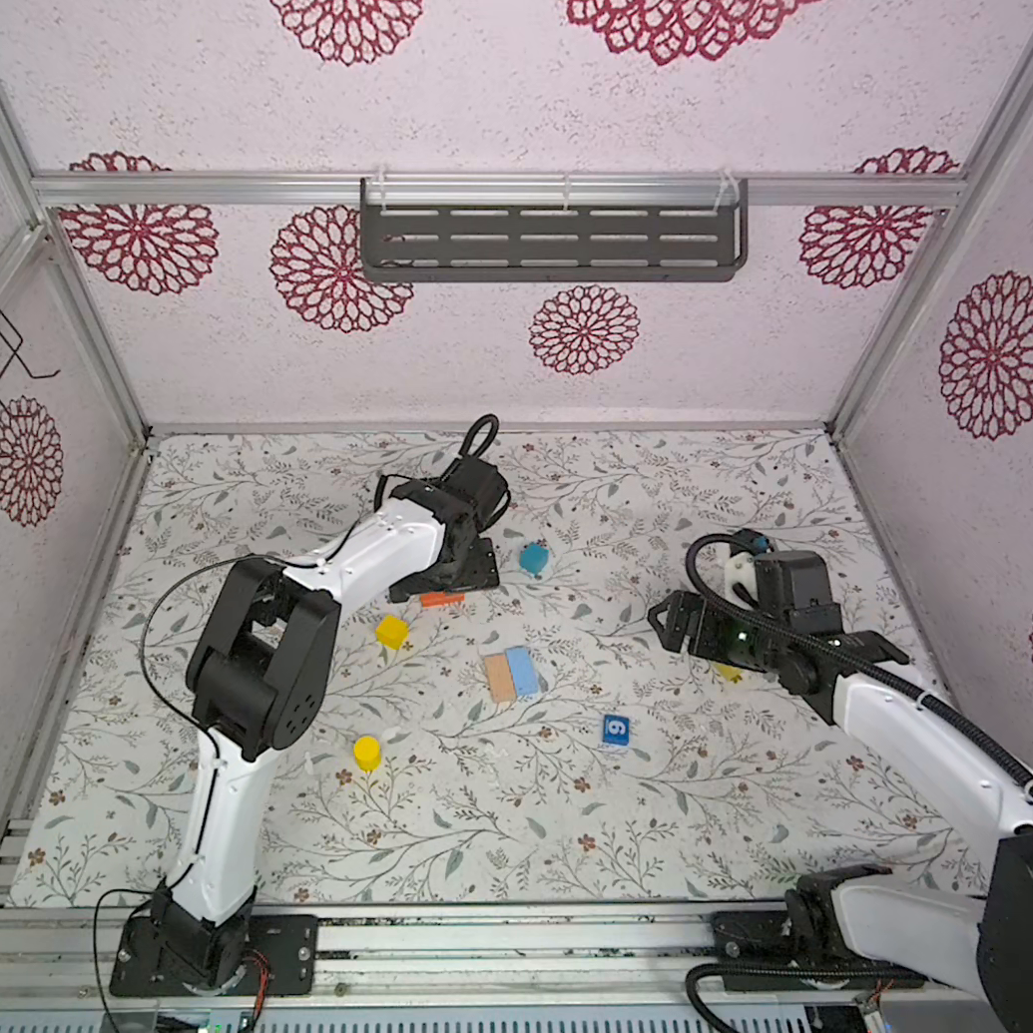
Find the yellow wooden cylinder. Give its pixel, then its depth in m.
(366, 753), 0.868 m
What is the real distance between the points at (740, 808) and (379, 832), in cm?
41.2
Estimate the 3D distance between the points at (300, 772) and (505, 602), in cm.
34.4
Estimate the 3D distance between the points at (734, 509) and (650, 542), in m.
0.154
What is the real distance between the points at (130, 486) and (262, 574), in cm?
77.4
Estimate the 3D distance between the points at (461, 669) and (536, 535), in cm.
24.4
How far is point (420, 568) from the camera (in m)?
0.719
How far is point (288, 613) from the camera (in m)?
0.588
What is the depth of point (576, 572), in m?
1.065
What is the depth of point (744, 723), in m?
0.918
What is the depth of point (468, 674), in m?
0.960
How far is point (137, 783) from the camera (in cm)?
86.9
